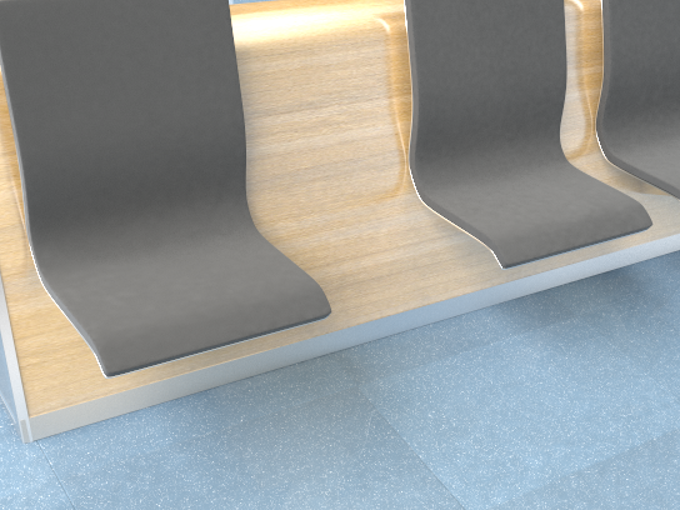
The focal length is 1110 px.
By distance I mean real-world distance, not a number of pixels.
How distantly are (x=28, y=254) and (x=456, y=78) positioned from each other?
1116 mm

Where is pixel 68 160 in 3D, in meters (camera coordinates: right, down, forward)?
(-0.55, -0.19, 2.36)

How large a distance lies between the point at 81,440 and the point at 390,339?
0.84 metres

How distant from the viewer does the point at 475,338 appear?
297cm

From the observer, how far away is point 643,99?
10.5 feet

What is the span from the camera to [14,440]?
250cm

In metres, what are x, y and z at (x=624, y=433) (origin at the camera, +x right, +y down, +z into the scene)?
(0.71, 0.44, 2.69)

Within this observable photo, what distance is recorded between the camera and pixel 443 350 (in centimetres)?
291

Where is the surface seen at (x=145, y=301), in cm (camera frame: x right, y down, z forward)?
(-39, 10, 230)

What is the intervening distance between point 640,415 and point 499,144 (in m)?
0.81

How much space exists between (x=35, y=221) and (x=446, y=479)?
41.4 inches

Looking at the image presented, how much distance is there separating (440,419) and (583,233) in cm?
58

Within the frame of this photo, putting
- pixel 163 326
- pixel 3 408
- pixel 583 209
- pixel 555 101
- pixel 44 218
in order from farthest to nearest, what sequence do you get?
pixel 555 101 > pixel 583 209 > pixel 3 408 > pixel 44 218 > pixel 163 326

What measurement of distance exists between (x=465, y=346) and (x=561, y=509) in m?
0.61

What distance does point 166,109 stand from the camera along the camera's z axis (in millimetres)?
2439

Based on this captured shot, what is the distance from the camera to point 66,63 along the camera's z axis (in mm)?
2321

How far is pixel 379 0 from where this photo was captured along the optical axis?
279 centimetres

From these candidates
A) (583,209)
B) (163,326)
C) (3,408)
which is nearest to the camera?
(163,326)

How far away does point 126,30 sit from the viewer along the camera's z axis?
7.78ft

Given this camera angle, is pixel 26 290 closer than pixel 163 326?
No

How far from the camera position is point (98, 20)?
2.34 m

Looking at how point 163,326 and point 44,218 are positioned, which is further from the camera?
point 44,218

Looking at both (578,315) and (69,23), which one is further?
(578,315)
